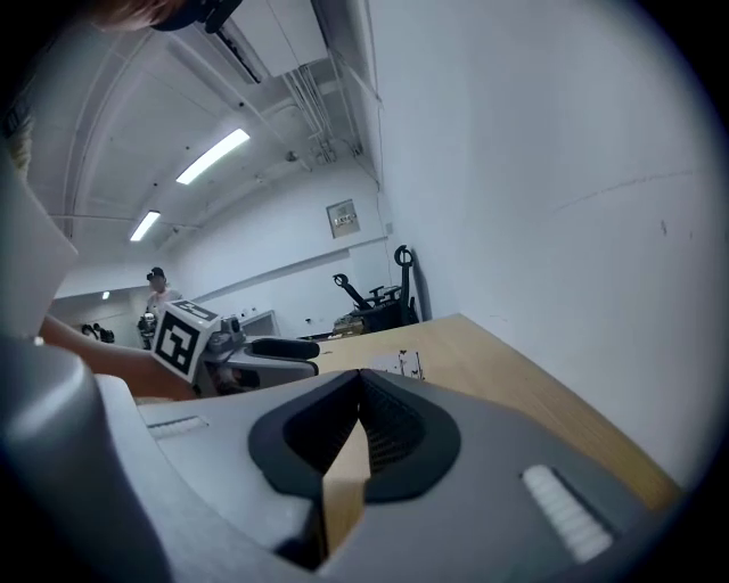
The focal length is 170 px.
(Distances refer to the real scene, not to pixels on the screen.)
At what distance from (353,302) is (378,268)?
0.704 m

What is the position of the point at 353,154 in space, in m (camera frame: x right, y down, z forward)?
(-0.142, -2.167, 2.380)

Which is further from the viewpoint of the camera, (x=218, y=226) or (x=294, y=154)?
(x=218, y=226)

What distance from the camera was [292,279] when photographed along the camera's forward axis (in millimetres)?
2890

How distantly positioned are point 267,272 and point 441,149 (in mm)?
3200

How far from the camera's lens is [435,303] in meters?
1.073

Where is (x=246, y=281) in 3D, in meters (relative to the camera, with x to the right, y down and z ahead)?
(-2.278, -0.109, 3.007)

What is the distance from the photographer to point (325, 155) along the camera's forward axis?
227.1 cm

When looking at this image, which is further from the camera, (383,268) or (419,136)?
(383,268)

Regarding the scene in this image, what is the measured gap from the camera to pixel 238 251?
287.2cm

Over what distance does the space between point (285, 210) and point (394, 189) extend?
2089mm

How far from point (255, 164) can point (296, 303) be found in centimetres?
249.7

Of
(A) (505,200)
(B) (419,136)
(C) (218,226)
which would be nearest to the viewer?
(A) (505,200)

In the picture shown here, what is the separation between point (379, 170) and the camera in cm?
189.0

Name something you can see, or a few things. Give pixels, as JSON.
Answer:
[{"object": "stand", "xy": [404, 366]}, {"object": "person", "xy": [154, 280]}]

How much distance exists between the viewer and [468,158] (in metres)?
0.333

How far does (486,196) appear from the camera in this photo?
326 mm

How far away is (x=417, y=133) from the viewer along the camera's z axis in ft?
1.777
